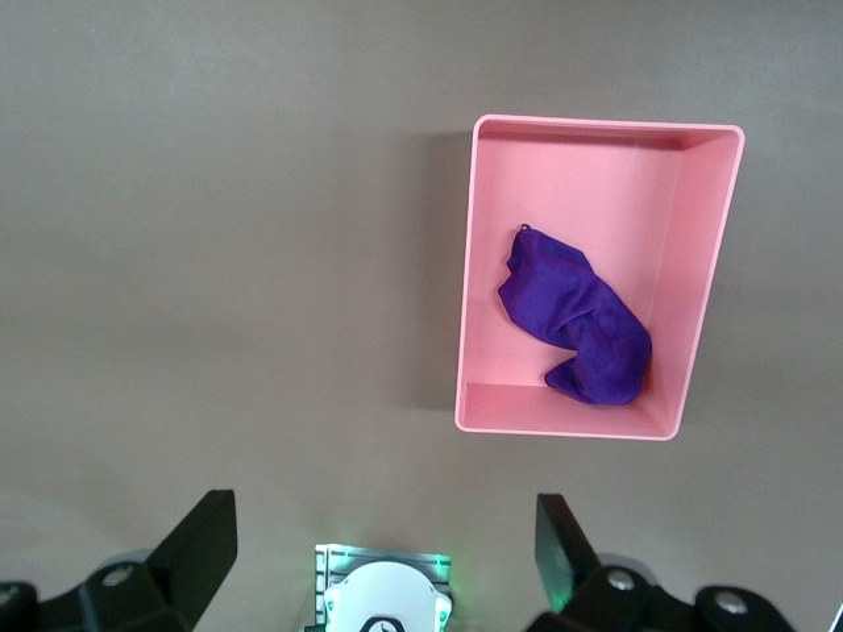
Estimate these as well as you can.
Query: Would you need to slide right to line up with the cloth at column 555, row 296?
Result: yes
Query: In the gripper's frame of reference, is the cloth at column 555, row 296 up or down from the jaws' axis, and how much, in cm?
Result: 3.7 cm up
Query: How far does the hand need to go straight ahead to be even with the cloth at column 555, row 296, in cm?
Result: approximately 40.1 cm
